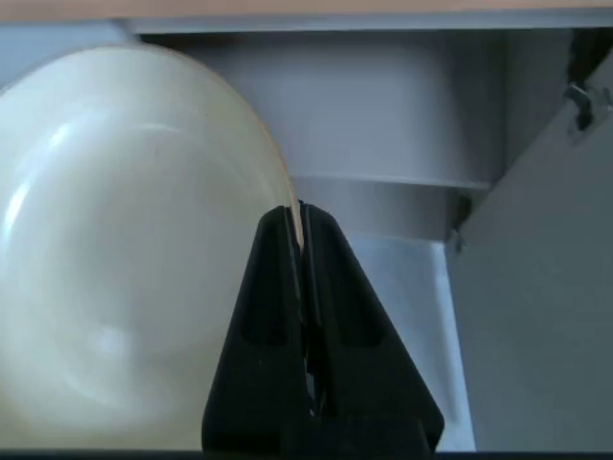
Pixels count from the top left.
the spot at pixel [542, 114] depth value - 20 inches
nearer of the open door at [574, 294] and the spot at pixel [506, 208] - the open door at [574, 294]
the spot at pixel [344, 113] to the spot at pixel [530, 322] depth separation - 4 inches
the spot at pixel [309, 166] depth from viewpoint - 25 inches
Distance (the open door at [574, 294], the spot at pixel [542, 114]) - 8 inches
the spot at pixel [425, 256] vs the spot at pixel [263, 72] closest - the spot at pixel [263, 72]
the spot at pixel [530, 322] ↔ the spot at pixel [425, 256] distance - 17 inches
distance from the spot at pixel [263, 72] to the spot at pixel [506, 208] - 16 inches
